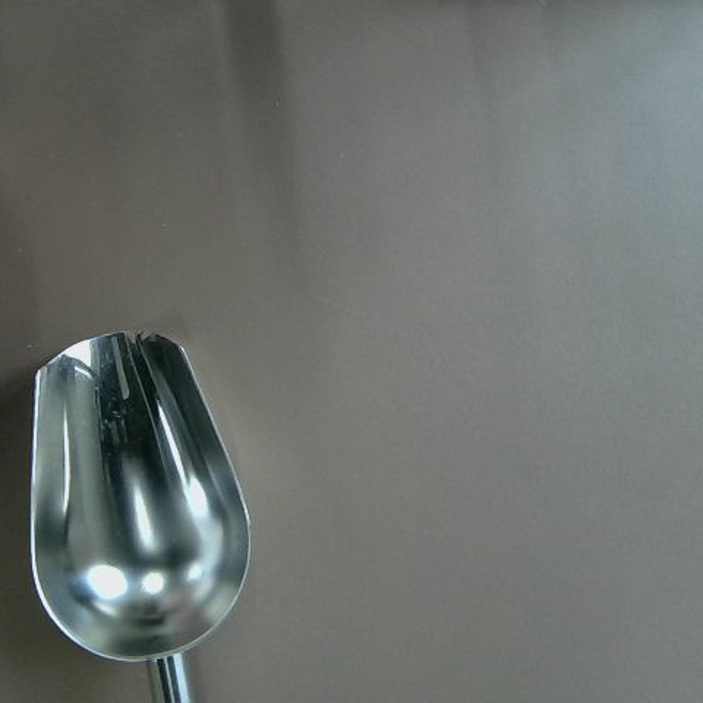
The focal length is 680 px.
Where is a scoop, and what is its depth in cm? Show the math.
Location: (138, 513)
Endpoints: (139, 333), (139, 661)
Size in the image = 661 - 333 = 328 px
Actual size ≈ 14.8 cm
Distance from the camera = focal length × actual size / size in the image = 680 × 14.8 / 328 = 30.7 cm
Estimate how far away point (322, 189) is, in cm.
34.6
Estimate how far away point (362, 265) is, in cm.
34.9
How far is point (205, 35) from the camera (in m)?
0.337
